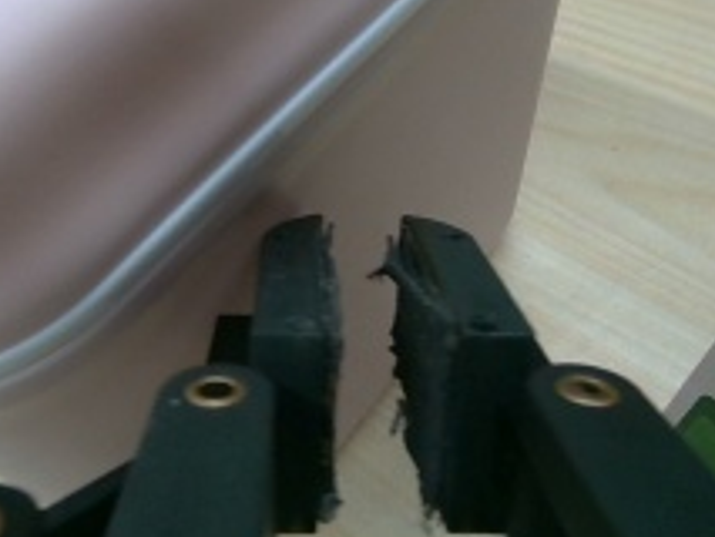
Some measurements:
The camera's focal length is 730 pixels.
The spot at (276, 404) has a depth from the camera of 3.0 inches.
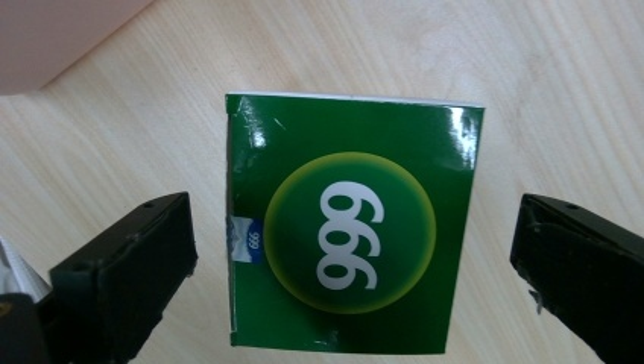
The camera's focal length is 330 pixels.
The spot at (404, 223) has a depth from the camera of 4.1 inches.
